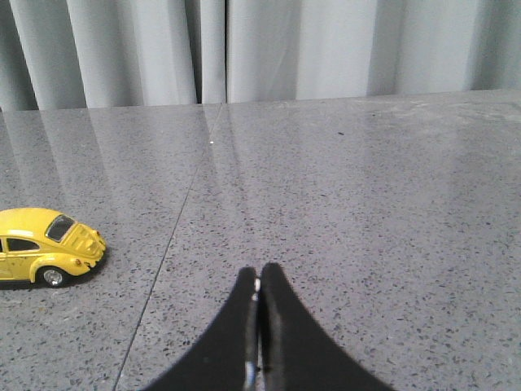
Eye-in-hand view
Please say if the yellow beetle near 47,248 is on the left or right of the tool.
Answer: From what I can see, left.
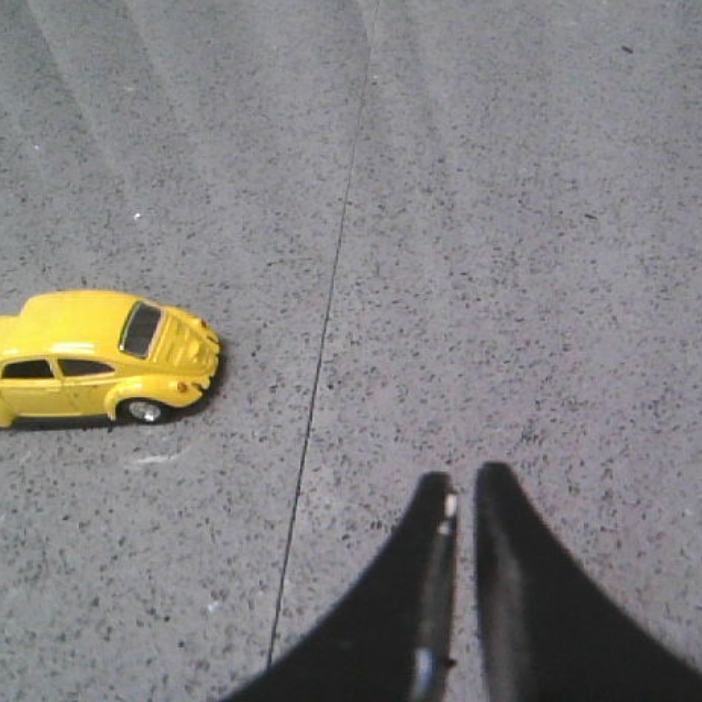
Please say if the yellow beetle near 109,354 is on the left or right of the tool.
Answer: From what I can see, left.
